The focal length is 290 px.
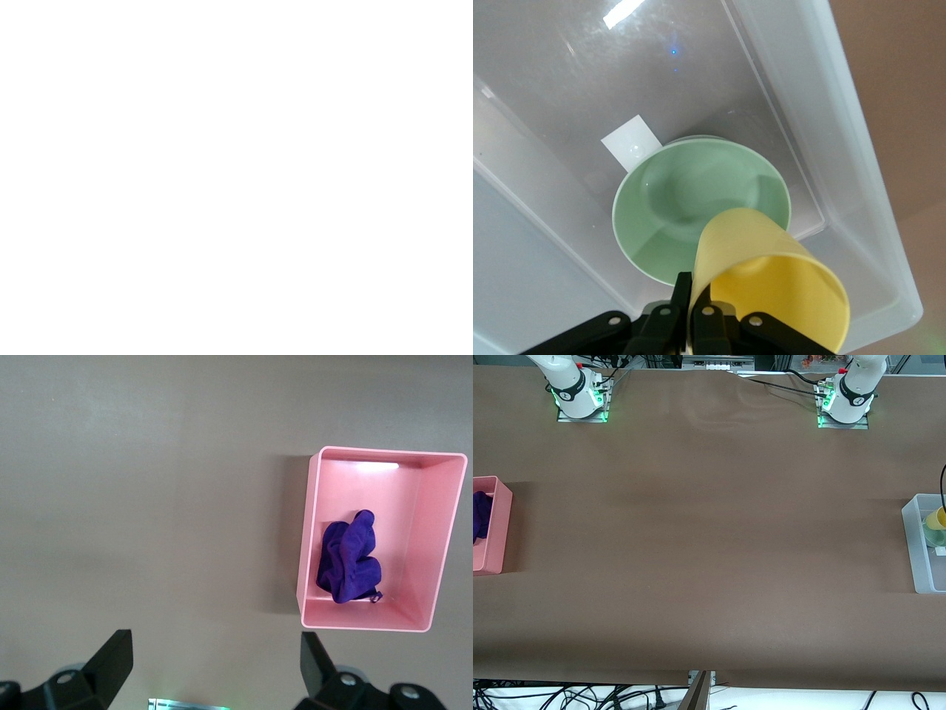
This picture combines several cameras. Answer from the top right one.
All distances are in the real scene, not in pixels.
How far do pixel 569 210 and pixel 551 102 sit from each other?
8.7 centimetres

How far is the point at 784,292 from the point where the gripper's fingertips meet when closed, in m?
0.061

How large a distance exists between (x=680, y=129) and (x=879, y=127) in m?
0.158

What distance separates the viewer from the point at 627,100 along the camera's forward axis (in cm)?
20.0

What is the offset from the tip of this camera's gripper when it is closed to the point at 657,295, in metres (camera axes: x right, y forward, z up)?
(-0.045, 0.121, -0.052)

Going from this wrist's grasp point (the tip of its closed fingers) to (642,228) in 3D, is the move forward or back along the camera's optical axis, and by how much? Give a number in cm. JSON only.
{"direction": "forward", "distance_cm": 5.8}

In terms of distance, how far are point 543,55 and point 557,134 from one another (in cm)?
5.3

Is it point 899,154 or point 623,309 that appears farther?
point 623,309

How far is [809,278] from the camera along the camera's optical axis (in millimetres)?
170

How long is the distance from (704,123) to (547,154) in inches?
4.69

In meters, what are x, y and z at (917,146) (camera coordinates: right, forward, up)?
(0.172, 0.238, 0.028)

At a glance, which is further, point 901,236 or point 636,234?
point 901,236

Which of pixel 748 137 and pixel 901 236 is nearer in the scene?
pixel 748 137

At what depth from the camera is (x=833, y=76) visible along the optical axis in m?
0.111

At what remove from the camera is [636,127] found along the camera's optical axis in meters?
0.209

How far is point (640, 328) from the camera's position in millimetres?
113

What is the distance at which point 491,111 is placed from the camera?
195 millimetres

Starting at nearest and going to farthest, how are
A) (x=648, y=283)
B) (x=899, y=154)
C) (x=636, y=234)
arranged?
(x=636, y=234) < (x=899, y=154) < (x=648, y=283)

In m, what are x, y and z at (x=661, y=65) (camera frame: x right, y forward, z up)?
(-0.034, 0.192, 0.077)

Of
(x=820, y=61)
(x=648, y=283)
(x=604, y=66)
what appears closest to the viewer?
(x=820, y=61)

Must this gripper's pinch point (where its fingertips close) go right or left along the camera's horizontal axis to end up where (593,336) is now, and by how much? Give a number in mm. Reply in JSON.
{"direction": "left", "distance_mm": 31}

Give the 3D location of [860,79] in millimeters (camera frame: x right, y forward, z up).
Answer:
(109, 208, 74)

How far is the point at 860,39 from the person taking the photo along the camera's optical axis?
196 millimetres

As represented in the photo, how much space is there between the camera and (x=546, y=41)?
0.589 feet

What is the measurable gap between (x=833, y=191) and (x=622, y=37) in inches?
6.96

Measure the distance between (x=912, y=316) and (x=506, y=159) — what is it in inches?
11.63

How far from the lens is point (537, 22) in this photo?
0.572 feet
